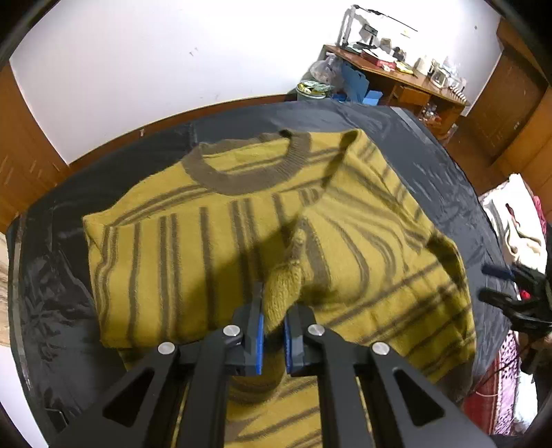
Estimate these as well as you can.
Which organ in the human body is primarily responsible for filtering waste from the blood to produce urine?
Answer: The kidney filters waste from the blood to produce urine.
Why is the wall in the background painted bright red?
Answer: The wall in the background is not bright red; it is white.
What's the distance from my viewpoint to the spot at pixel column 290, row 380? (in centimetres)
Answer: approximately 17.3 centimetres
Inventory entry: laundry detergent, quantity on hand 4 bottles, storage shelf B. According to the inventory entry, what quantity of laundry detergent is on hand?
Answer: The quantity of laundry detergent on hand is 4 bottles.
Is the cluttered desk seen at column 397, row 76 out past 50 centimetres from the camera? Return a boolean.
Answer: true
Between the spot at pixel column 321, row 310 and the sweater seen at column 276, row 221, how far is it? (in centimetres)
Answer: approximately 10.8 centimetres
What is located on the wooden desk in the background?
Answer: A desk lamp and assorted small items are on the wooden desk.
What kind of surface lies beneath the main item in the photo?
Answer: A dark, cloth-covered table.
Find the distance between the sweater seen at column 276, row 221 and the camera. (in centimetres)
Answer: approximately 23.3 centimetres
